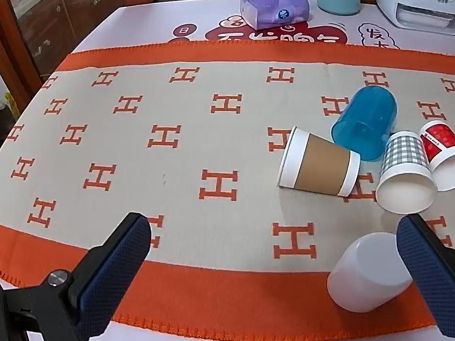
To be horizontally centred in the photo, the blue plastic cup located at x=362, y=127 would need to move left.
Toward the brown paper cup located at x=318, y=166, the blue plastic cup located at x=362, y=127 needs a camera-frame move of 0.06 m left, 0.04 m down and 0.04 m back.
